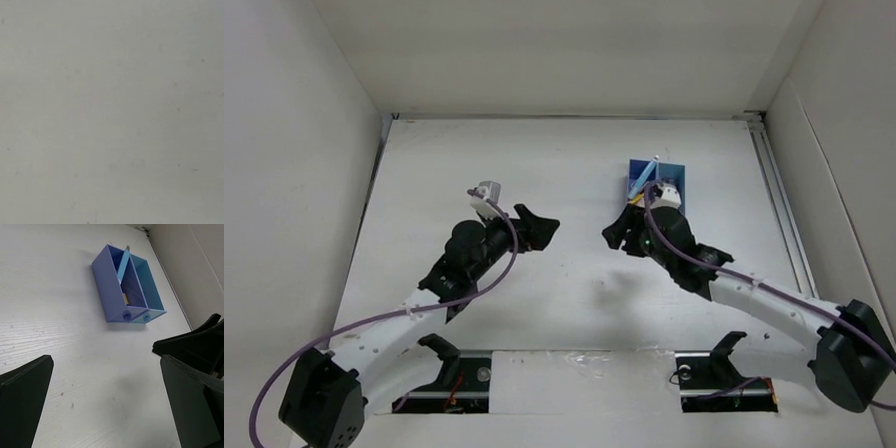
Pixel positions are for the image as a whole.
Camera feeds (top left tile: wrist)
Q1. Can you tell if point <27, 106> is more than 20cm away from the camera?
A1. yes

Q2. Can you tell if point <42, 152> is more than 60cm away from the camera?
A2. no

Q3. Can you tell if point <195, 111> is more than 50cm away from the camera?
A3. no

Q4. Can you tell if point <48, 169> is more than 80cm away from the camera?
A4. no

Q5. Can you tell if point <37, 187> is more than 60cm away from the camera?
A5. no

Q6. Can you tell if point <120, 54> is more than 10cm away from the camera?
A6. yes

